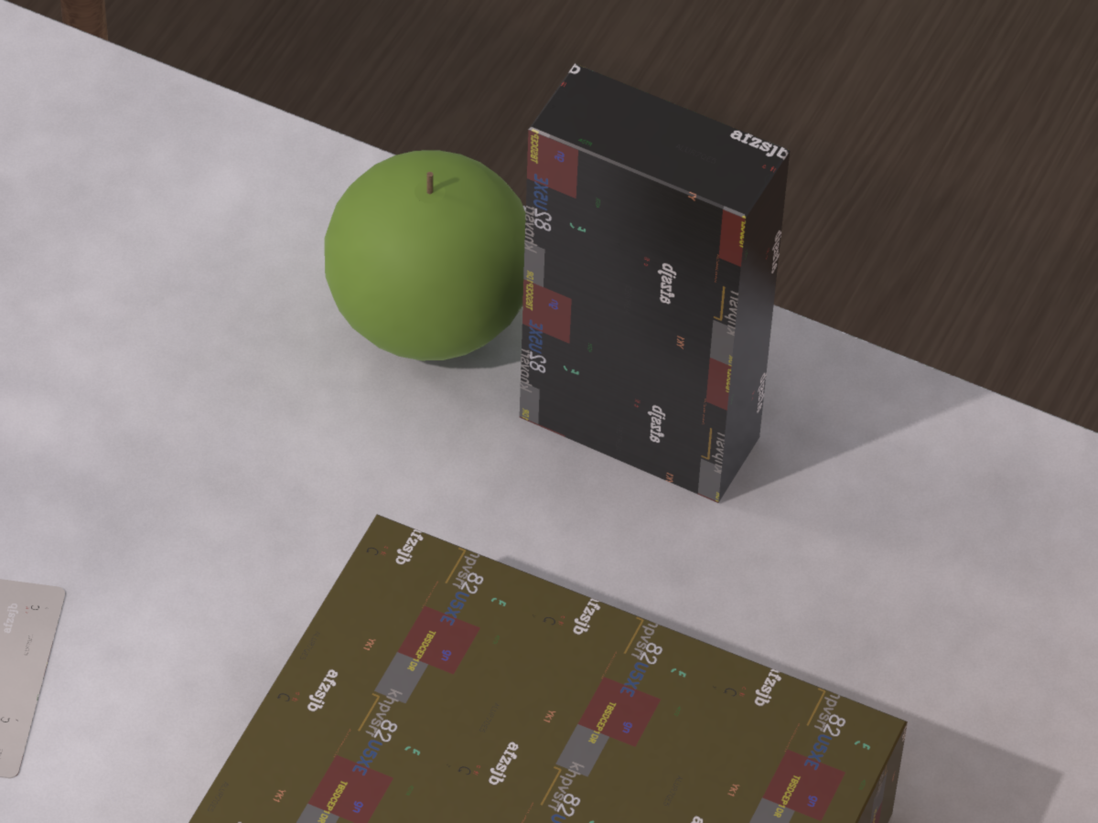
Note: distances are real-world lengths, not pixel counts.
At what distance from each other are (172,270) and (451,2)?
4.408 ft

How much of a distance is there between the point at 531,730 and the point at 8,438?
27.2 centimetres

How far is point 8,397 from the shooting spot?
1641 millimetres

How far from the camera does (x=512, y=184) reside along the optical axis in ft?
9.51

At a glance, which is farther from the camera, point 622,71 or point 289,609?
point 622,71

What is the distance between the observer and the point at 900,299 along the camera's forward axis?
284.5 cm

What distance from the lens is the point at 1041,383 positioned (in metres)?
2.80

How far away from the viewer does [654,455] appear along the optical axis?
5.297 feet

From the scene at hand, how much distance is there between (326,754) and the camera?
146.9cm

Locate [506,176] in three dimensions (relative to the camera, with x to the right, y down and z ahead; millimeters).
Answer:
(-29, -162, 2903)

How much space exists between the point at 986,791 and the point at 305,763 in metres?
0.26

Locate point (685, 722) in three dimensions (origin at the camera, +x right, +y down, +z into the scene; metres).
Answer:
(0.048, 0.109, 1.481)

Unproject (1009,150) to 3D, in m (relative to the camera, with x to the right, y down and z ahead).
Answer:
(0.320, -0.181, 2.929)

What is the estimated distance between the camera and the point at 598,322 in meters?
1.57

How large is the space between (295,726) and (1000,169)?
1523mm

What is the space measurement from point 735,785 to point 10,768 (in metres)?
0.27

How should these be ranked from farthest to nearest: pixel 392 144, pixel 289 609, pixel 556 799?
pixel 392 144, pixel 289 609, pixel 556 799

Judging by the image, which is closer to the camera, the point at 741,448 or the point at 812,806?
the point at 812,806

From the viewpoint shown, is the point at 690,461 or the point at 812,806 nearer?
the point at 812,806

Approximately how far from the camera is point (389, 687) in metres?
1.49

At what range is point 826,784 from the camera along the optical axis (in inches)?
57.76

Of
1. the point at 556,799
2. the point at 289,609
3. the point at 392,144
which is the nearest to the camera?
the point at 556,799
